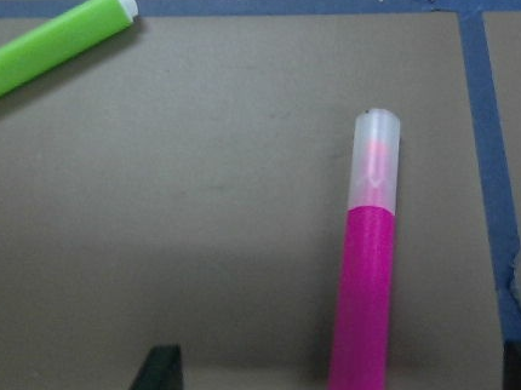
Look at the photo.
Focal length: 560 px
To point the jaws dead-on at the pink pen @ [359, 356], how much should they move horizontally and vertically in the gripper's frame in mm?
Right 5mm / up 2mm
